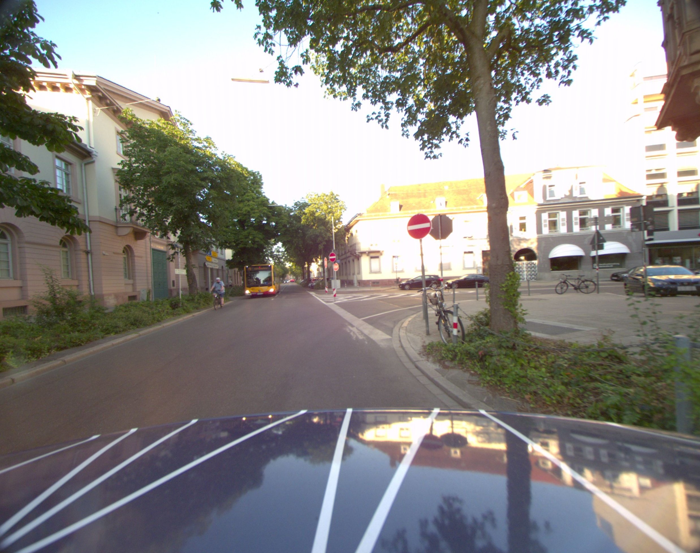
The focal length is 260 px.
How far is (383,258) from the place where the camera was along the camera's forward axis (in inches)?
1227

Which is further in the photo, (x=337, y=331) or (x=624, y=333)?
(x=337, y=331)

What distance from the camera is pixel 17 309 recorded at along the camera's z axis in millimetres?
11173

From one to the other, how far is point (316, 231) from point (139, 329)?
2273 cm

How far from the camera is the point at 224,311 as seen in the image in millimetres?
14597

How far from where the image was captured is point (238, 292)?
27.6m

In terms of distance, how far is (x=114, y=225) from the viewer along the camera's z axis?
1671 centimetres

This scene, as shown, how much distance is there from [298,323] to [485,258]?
2686cm

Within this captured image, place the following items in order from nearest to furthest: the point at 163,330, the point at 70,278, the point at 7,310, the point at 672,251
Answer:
the point at 163,330
the point at 7,310
the point at 70,278
the point at 672,251

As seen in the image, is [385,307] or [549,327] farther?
[385,307]

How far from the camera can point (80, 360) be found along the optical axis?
591cm

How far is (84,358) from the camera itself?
6040mm

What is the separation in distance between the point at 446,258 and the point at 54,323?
3032cm

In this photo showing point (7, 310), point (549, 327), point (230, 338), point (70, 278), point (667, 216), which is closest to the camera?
point (549, 327)

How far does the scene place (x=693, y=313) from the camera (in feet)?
22.4

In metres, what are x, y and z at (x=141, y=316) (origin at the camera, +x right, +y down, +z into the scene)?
(-8.03, 1.56, 9.86)

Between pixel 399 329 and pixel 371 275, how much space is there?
939 inches

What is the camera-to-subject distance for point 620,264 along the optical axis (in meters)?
27.4

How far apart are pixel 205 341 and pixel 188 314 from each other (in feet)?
23.1

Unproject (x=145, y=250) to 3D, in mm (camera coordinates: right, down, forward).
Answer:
(-16067, -2018, 20255)

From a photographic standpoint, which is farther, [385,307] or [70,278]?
[70,278]

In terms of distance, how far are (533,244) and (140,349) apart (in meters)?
34.1

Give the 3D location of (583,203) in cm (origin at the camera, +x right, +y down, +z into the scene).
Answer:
(2453, -767, 2727)
